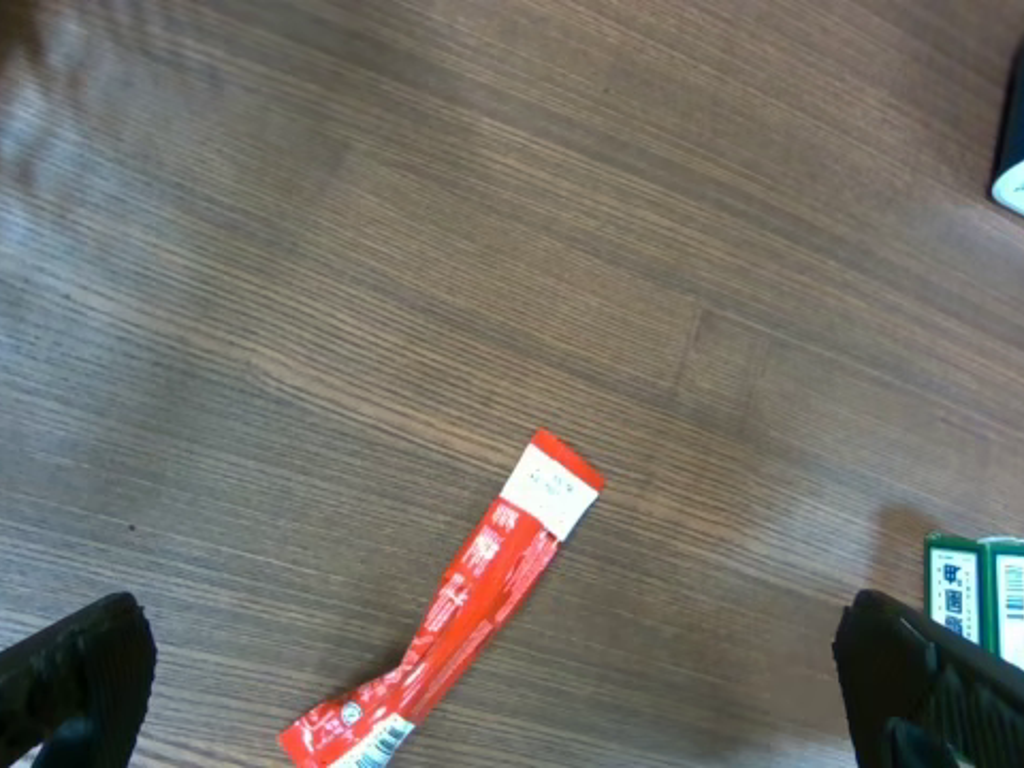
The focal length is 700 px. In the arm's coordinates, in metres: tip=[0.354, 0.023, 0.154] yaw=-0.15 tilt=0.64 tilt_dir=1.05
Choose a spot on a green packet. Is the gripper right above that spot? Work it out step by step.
Green packet: at (978, 572)
Where the gripper would land: (377, 536)
Error right in the image ≈ 0.254 m
Error up in the image ≈ -0.017 m
Image right, in the arm's axes = (cos(yaw), sin(yaw)) = (cos(-0.15), sin(-0.15)) = (0.989, -0.149)
Image up, in the arm's axes = (-sin(yaw), cos(yaw)) = (0.149, 0.989)
Move = error right * image right + error up * image up = 0.254 * (0.989, -0.149) + (-0.017) * (0.149, 0.989) = (0.249, -0.055) m
Goal = tip + move = (0.354, 0.023) + (0.249, -0.055) = (0.603, -0.032) m
Distance to move = sqrt(0.249^2 + (-0.055)^2) = 0.255 m
Lined up (within 0.02 m)? 0.255 >= 0.02, so no
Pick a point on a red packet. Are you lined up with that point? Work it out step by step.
Red packet: at (348, 734)
Where the gripper would land: (377, 536)
Error right in the image ≈ -0.009 m
Error up in the image ≈ -0.066 m
Image right, in the arm's axes = (cos(yaw), sin(yaw)) = (cos(-0.15), sin(-0.15)) = (0.989, -0.149)
Image up, in the arm's axes = (-sin(yaw), cos(yaw)) = (0.149, 0.989)
Move = error right * image right + error up * image up = -0.009 * (0.989, -0.149) + (-0.066) * (0.149, 0.989) = (-0.019, -0.064) m
Goal = tip + move = (0.354, 0.023) + (-0.019, -0.064) = (0.335, -0.041) m
Distance to move = sqrt((-0.019)^2 + (-0.064)^2) = 0.067 m
Lined up (within 0.02 m)? 0.067 >= 0.02, so no
